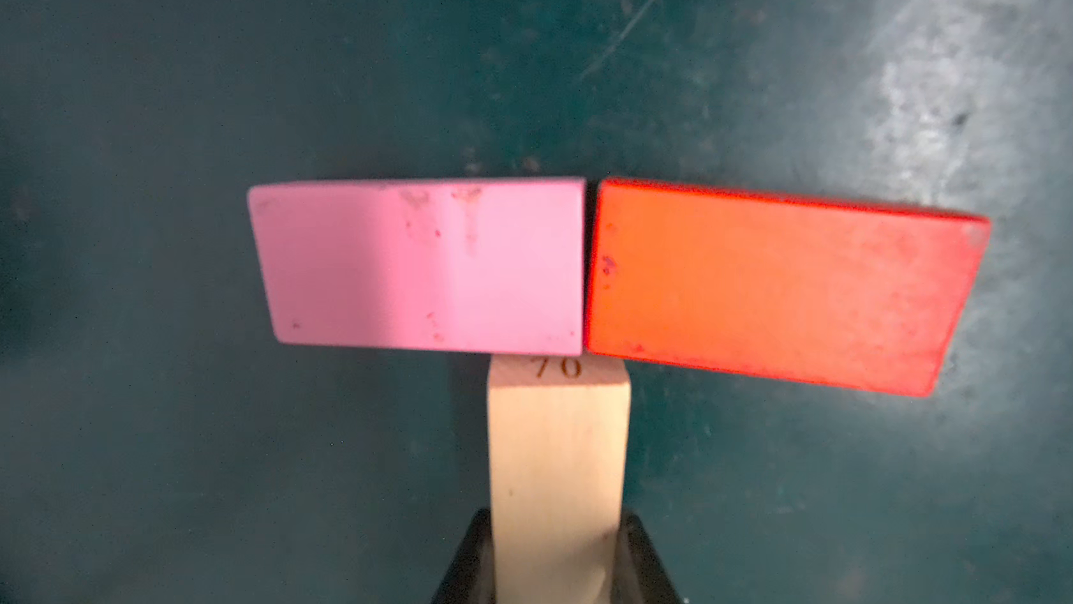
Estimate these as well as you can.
The pink block has a width of 3 cm.
Physically, the pink block is about 6 cm in length.
